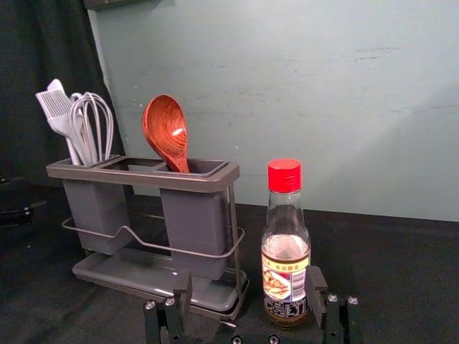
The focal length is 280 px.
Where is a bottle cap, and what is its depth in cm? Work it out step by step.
Location: (284, 171)
Edges: (268, 175), (300, 175)
Size in the image = 300 - 268 = 32 px
Real size ≈ 2.7 cm
Depth = focal length · real size / size in the image = 280 · 2.7 / 32 = 23.6 cm
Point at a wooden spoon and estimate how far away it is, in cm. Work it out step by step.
Location: (163, 121)
Edges: (160, 94), (168, 166)
Size in the image = √((168 - 160)² + (166 - 94)²) = 72 px
Real size ≈ 7.4 cm
Depth = focal length · real size / size in the image = 280 · 7.4 / 72 = 28.8 cm
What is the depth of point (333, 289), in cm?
33.4
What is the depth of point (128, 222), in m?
0.381
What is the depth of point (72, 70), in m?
0.856
